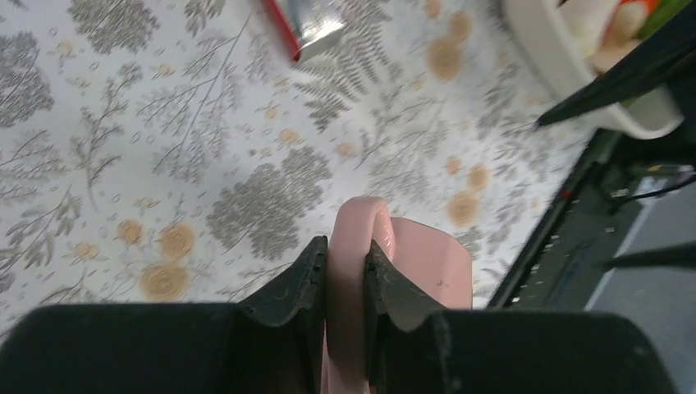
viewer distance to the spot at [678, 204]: 543 mm.
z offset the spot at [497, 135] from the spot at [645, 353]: 391 mm.
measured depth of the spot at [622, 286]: 522 mm.
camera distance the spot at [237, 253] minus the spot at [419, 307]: 264 mm.
